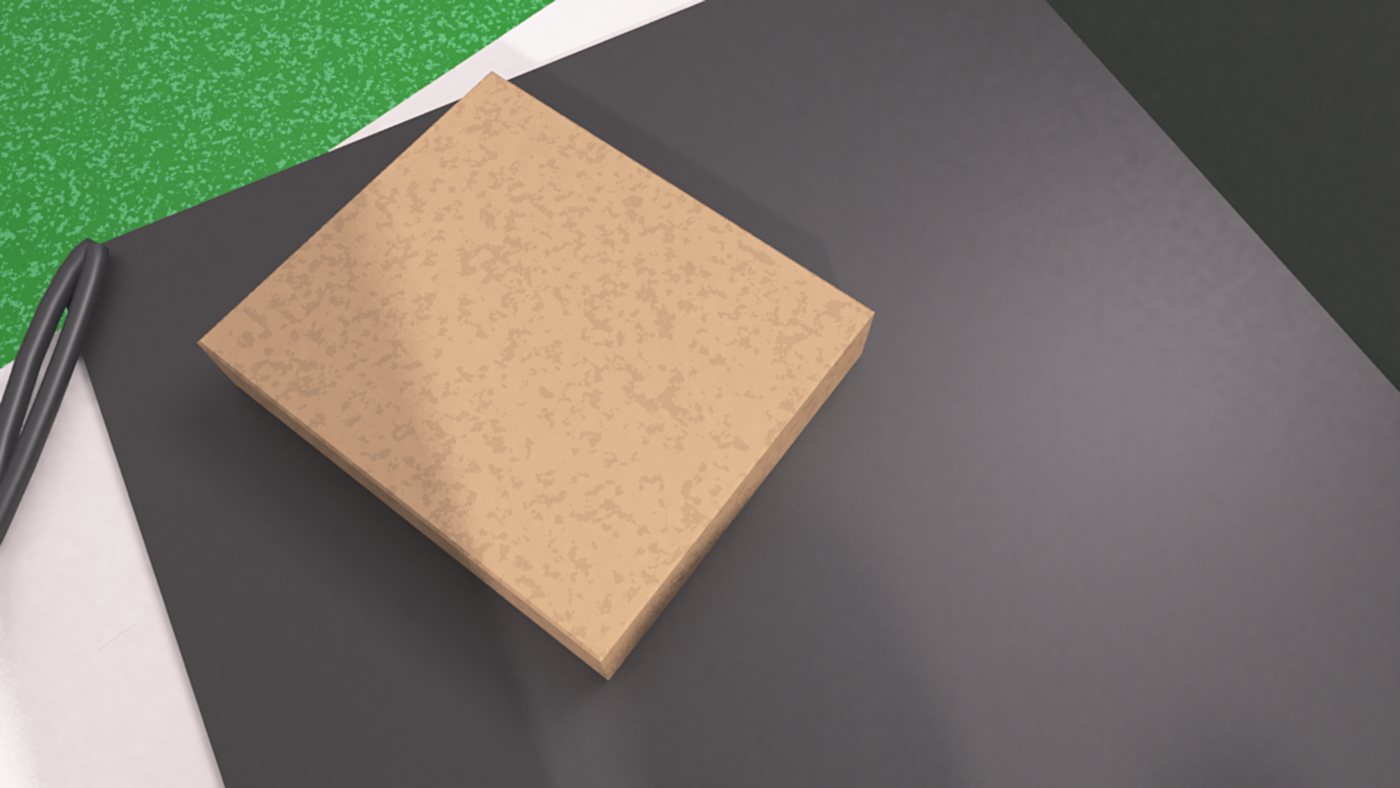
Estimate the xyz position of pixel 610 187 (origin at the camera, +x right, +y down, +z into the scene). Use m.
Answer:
(-0.025, -0.057, 0.291)

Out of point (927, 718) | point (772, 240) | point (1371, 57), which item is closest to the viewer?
point (927, 718)

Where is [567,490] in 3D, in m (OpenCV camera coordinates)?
(-0.032, 0.023, 0.254)

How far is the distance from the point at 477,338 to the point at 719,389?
64 mm

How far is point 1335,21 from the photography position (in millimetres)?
539

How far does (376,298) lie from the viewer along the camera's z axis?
27.6cm

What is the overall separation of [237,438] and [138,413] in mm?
30

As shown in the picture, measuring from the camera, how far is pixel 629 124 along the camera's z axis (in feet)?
1.09

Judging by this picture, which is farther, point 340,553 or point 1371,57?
point 1371,57

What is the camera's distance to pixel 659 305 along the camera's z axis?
0.903 ft

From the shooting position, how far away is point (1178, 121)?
655 millimetres

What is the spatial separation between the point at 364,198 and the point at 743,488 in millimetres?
132

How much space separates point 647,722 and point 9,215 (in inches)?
45.57

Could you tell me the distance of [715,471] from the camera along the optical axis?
0.26 meters

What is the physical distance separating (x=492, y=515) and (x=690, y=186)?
12.7cm

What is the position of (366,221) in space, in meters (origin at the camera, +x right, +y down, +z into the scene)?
(-0.091, -0.047, 0.286)

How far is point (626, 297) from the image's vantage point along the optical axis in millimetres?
276

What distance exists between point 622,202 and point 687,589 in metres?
0.11

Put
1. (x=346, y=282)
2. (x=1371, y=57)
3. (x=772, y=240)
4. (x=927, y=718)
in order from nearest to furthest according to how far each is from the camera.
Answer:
(x=927, y=718)
(x=346, y=282)
(x=772, y=240)
(x=1371, y=57)

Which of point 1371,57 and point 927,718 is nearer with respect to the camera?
point 927,718

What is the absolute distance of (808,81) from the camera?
34.0 centimetres

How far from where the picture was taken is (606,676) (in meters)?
0.25
